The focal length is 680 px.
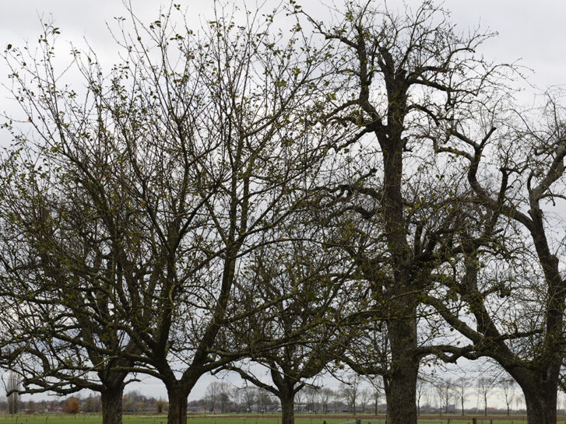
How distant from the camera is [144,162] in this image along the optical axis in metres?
11.4

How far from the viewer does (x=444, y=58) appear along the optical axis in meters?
18.7

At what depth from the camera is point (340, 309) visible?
36.8 ft

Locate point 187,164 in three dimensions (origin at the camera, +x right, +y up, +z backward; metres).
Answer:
(-1.53, 0.75, -10.82)

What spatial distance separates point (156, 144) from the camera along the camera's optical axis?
1126 cm

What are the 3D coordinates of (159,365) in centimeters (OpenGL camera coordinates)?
(-215, -266, -1157)

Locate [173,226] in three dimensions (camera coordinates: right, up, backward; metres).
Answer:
(-1.78, -0.24, -10.91)

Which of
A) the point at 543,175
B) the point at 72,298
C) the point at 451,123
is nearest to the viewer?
the point at 72,298

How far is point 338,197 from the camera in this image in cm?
1215

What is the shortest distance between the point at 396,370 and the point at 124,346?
798 centimetres

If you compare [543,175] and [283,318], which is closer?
[283,318]

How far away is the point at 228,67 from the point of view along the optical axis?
11.4m

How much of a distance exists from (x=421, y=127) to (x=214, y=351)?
9.42 m

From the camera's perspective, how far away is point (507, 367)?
21.4 m

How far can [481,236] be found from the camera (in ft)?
47.6

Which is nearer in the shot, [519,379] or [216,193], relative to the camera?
[216,193]

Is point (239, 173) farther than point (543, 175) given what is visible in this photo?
No

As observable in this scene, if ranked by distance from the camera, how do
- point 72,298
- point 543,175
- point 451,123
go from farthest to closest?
1. point 543,175
2. point 451,123
3. point 72,298

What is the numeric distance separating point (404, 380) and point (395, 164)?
5.72 metres

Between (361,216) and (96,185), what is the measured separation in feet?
22.7

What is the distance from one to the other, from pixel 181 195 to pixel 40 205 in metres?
2.31

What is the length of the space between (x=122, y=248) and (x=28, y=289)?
160cm

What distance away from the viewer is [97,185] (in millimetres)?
10569
